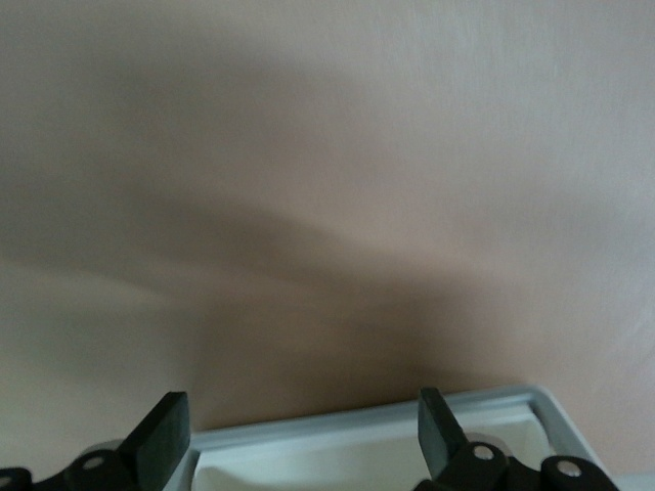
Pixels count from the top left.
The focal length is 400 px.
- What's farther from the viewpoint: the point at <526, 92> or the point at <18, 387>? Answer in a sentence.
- The point at <18, 387> is deeper.
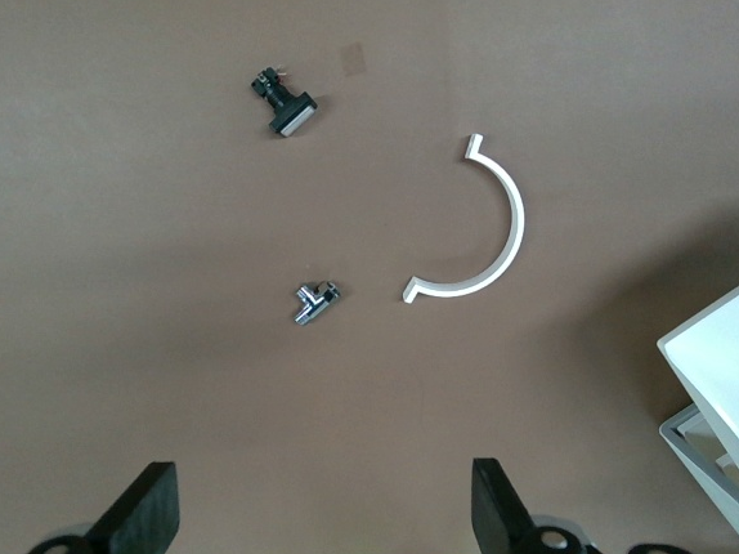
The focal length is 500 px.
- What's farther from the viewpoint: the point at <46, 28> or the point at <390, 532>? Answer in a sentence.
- The point at <390, 532> is deeper.
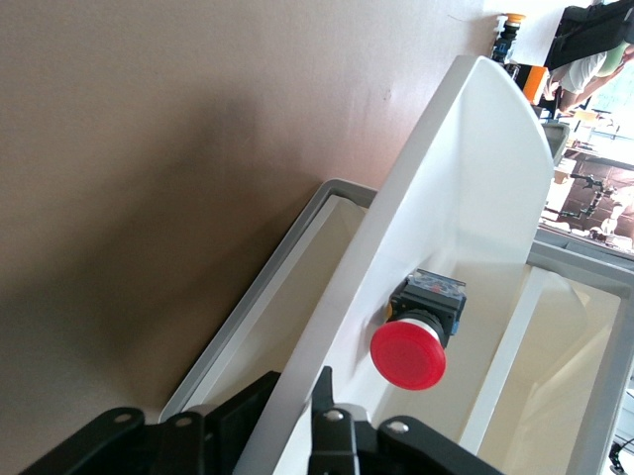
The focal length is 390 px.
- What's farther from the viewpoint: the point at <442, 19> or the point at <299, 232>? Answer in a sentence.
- The point at <442, 19> is deeper.
